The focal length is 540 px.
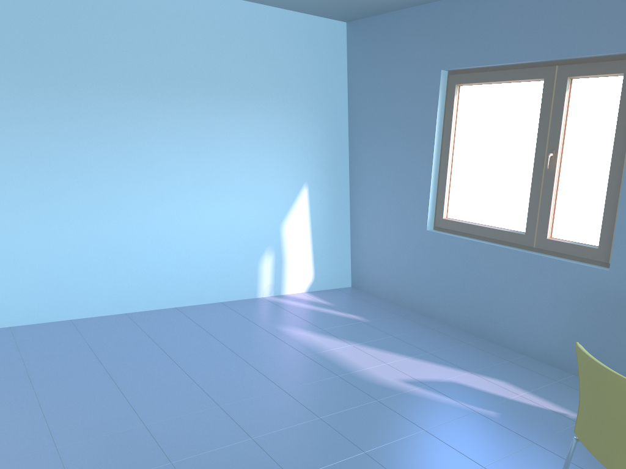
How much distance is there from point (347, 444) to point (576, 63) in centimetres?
269

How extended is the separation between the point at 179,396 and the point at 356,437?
0.98 meters

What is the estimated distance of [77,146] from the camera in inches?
150

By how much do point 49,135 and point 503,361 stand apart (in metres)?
3.43

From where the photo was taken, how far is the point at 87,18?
3820 mm

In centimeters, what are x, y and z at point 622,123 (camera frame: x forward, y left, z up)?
(318, -182, 65)

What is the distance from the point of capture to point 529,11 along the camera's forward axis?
3573 millimetres

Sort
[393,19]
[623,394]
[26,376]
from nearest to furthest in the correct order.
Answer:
[623,394], [26,376], [393,19]

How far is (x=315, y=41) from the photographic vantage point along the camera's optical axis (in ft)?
16.2

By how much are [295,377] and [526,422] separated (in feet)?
4.20

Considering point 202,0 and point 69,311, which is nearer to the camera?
point 69,311

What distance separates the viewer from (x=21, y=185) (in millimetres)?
3642

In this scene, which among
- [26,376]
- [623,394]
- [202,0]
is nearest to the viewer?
[623,394]

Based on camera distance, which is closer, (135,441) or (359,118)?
(135,441)

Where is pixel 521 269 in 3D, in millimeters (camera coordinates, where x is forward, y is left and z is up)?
(3727, -1431, -242)

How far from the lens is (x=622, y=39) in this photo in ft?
10.2

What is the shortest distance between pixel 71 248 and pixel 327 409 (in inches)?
88.0

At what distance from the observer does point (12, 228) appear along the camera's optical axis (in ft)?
12.0

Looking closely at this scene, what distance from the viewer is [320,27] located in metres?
4.96

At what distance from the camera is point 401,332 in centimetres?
407

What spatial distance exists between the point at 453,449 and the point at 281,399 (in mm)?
919

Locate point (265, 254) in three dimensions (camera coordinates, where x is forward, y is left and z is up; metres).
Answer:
(4.71, 0.42, -0.17)

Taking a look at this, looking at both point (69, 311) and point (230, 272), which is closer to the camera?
point (69, 311)
